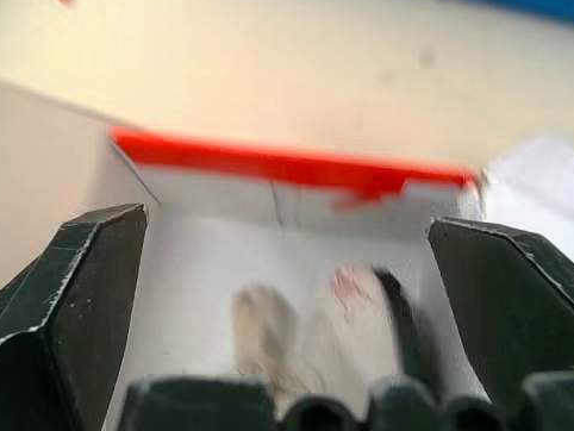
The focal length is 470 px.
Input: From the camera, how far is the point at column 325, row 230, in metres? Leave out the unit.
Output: 0.250
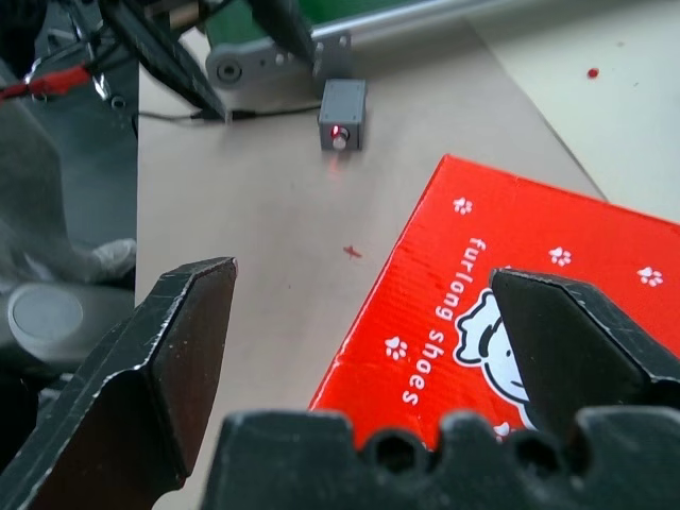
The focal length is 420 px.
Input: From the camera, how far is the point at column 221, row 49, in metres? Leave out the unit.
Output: 0.357
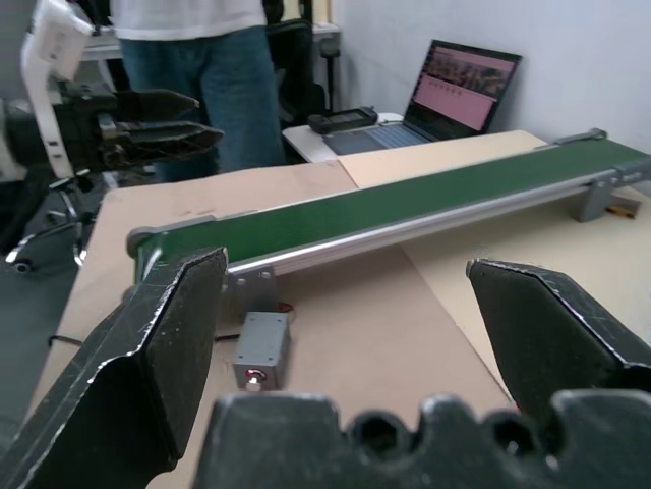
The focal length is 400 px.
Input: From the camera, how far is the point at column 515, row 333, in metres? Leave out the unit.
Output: 0.084
